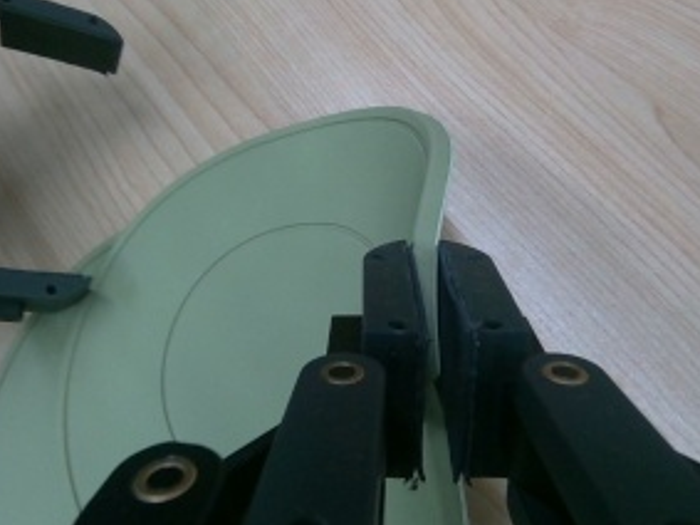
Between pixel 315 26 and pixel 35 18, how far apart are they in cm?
10.2

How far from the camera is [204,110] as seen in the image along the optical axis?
0.734ft

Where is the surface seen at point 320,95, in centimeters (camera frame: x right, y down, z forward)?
(-1.1, -6.5, 21.0)

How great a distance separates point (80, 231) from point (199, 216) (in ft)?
0.206

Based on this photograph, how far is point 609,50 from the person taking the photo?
18.2cm

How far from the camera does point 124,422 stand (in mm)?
170

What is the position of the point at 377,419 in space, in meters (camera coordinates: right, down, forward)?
(0.003, 0.019, 0.065)

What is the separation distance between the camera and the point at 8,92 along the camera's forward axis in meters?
0.260

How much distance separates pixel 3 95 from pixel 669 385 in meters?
0.300

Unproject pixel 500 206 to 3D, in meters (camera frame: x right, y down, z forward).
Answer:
(0.050, -0.018, 0.175)

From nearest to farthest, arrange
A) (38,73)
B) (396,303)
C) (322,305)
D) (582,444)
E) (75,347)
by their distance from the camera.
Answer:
1. (582,444)
2. (396,303)
3. (322,305)
4. (75,347)
5. (38,73)

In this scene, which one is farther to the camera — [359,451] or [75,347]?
[75,347]

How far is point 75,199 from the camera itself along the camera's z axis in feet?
0.744

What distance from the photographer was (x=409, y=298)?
0.090 m

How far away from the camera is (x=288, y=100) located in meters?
0.213

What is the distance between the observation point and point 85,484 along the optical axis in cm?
16.6

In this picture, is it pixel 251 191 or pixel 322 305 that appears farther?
pixel 251 191

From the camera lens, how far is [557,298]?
0.160m

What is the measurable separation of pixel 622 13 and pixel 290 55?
127 mm

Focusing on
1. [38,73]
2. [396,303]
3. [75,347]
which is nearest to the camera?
[396,303]

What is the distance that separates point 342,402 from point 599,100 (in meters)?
0.157

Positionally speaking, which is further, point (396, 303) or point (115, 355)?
point (115, 355)

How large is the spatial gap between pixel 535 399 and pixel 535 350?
1.3cm
